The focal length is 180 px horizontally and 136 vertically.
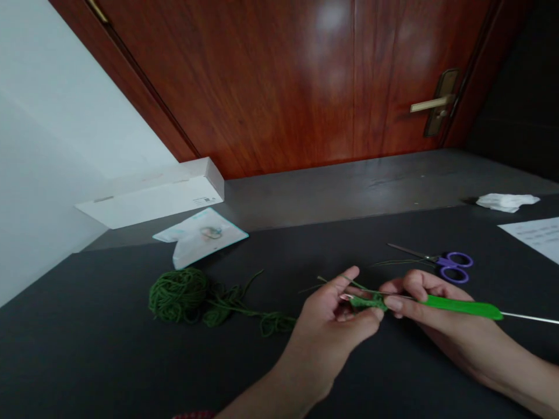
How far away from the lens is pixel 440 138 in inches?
23.86

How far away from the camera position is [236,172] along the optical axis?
2.629 feet

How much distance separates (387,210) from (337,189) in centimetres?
16.5

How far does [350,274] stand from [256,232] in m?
0.268

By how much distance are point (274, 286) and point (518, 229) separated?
0.459 meters

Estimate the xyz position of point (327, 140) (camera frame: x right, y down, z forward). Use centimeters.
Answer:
(17.9, -33.7, 65.3)

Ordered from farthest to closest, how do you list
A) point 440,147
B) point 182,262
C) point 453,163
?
point 440,147 > point 453,163 > point 182,262

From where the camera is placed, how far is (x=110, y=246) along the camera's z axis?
52.9cm

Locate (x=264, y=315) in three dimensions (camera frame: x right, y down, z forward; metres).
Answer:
(-0.020, 0.198, 0.269)

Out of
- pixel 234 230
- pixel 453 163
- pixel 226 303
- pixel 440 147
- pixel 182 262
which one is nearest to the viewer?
pixel 226 303

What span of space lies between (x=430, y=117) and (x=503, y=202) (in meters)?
0.469

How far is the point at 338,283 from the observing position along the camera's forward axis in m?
0.203

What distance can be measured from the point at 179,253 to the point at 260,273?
20.1 cm

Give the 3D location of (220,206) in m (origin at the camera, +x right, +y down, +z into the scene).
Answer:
(-0.187, -0.014, 0.619)

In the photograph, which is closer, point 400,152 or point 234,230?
point 234,230

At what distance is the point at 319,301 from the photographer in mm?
183

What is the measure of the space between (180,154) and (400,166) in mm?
794

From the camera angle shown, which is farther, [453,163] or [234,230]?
[453,163]

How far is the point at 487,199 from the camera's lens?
341 mm

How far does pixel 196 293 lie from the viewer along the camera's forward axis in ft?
1.027

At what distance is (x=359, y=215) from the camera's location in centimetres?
41.8

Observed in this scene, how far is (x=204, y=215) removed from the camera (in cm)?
50.9

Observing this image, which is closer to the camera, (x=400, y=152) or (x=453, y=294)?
(x=453, y=294)
